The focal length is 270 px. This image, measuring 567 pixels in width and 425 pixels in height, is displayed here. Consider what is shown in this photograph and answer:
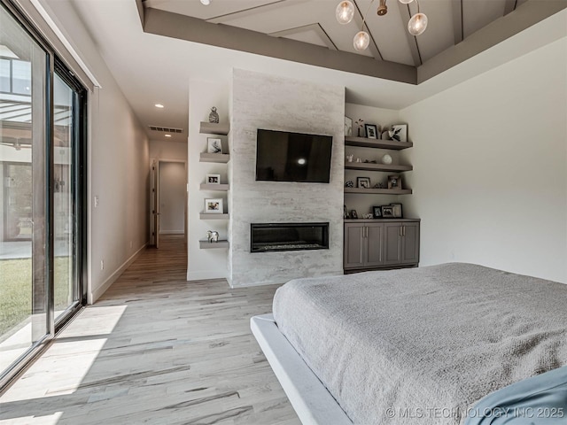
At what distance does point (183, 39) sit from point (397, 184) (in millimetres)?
3868

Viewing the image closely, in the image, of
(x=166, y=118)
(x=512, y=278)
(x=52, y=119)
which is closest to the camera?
(x=512, y=278)

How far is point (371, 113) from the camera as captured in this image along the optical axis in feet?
15.9

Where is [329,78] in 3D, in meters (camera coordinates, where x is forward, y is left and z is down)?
(3.76, -0.63, -1.86)

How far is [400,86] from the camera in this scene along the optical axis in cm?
397

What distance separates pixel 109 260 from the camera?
356cm

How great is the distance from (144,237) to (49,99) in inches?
196

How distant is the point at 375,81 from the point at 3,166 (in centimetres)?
403

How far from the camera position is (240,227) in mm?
3588

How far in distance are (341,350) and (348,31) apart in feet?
11.1

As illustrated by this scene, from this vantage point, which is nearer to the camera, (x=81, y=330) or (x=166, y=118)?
(x=81, y=330)

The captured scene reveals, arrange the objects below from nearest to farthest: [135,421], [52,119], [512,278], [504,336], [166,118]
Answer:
1. [504,336]
2. [135,421]
3. [512,278]
4. [52,119]
5. [166,118]

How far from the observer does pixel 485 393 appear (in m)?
0.68

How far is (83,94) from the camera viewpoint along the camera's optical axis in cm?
288

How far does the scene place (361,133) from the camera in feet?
15.4

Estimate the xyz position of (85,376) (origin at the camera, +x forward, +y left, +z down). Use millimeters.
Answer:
(1672, 1220, 1013)

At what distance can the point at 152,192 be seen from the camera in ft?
23.2

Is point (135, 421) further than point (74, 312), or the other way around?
point (74, 312)

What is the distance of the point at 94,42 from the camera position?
2.86 metres

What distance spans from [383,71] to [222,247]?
3.27 meters

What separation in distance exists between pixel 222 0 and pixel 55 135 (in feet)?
6.39

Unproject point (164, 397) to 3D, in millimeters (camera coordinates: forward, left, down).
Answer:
(1491, 655, 1020)

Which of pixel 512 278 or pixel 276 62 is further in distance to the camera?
pixel 276 62
